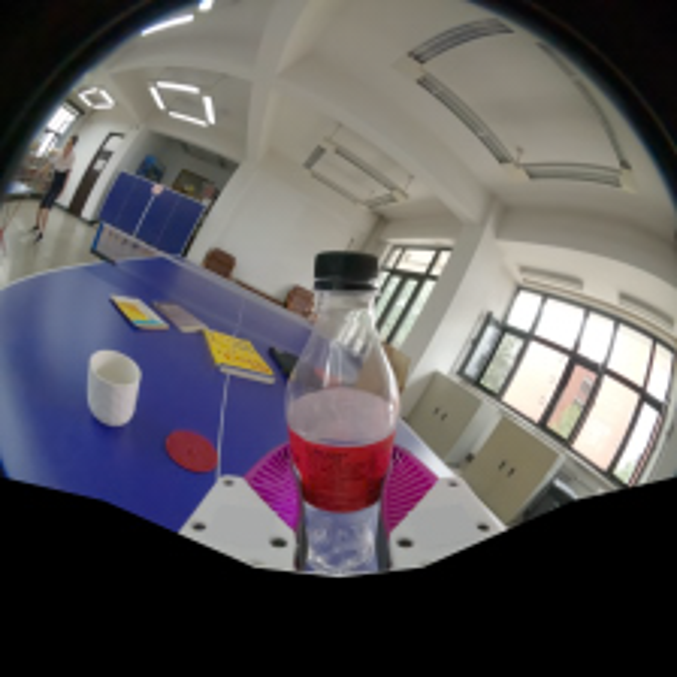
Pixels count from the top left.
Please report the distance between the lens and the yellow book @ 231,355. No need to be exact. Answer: 764 millimeters.
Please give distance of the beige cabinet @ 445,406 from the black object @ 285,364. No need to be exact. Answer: 2687 millimeters.
